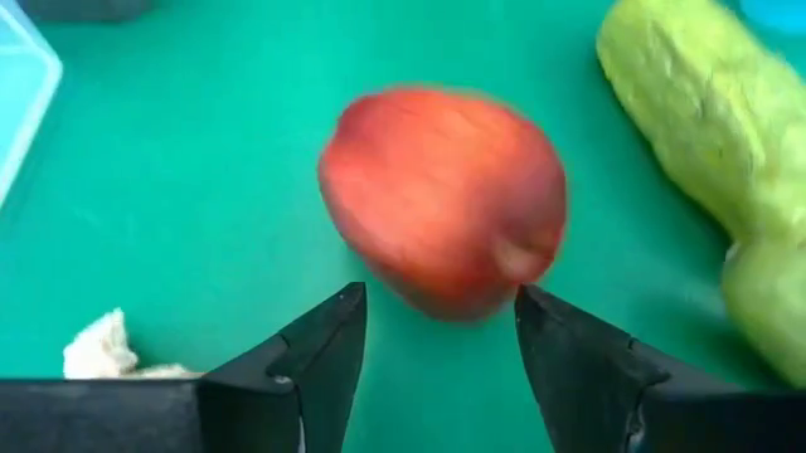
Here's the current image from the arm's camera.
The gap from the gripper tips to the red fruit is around 3 centimeters.
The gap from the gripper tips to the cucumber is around 12 centimeters.
